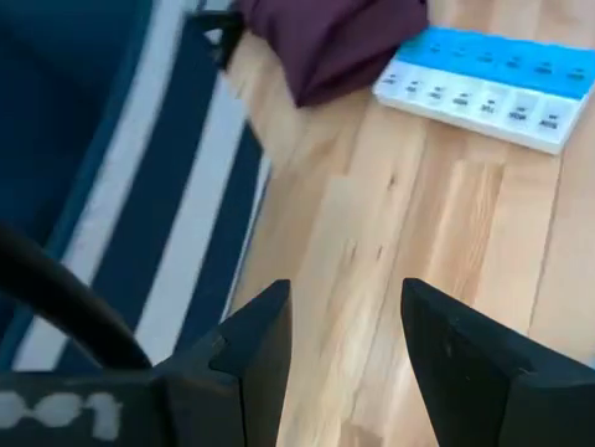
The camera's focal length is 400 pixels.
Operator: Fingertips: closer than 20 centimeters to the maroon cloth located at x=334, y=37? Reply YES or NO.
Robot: NO.
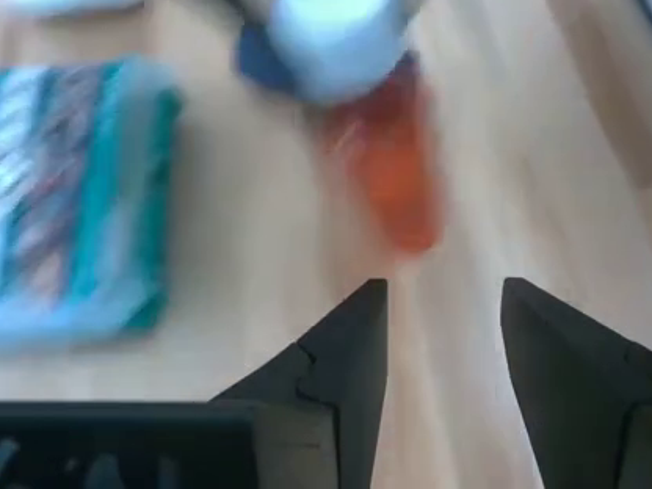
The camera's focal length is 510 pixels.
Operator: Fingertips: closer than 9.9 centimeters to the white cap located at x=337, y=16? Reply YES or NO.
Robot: YES.
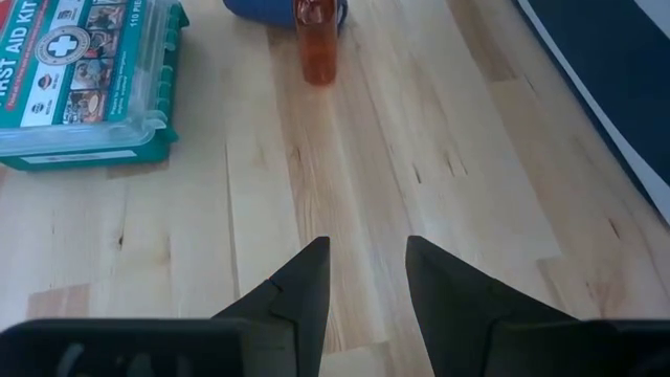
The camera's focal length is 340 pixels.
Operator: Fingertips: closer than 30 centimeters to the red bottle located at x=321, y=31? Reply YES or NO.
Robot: YES.
